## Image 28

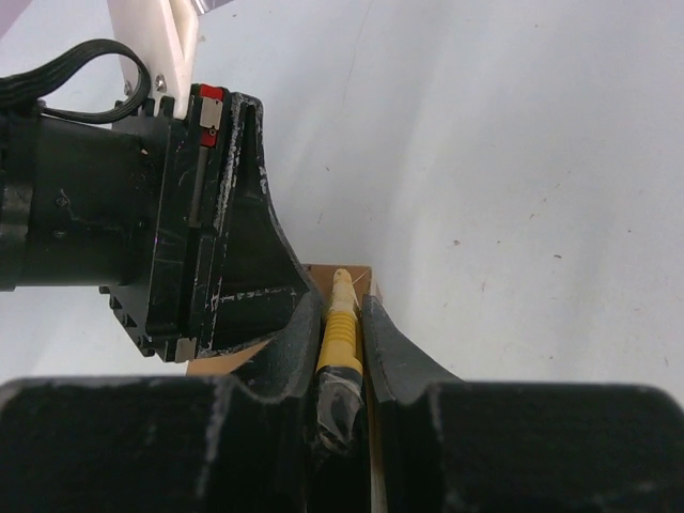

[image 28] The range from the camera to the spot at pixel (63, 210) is 129 millimeters.
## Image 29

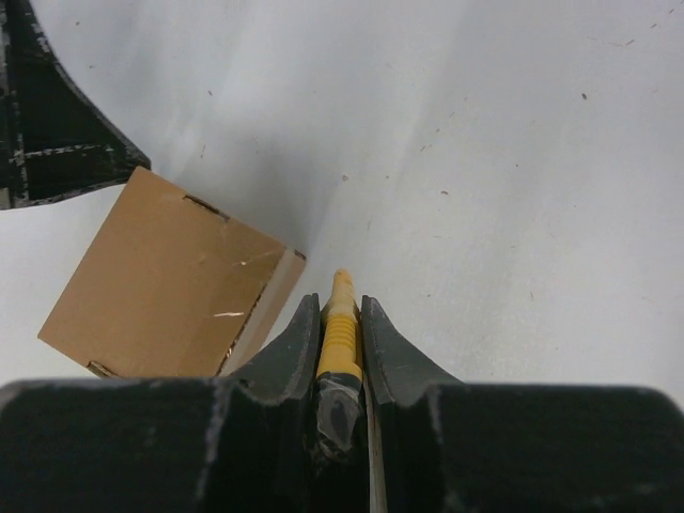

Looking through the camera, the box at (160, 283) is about 227 millimeters away.
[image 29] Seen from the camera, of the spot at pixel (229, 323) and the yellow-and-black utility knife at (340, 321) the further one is the spot at pixel (229, 323).
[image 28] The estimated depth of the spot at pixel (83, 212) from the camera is 132 millimeters.
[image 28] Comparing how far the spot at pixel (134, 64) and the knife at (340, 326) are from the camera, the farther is the spot at pixel (134, 64).
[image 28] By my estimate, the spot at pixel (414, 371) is 82 millimeters from the camera.
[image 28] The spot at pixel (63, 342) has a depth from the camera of 327 millimeters.
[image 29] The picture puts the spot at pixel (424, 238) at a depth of 276 millimeters.
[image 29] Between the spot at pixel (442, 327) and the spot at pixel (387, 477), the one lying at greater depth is the spot at pixel (442, 327).
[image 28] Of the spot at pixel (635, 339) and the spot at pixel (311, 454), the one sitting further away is the spot at pixel (635, 339).
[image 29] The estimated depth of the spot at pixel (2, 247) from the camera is 305 millimeters.
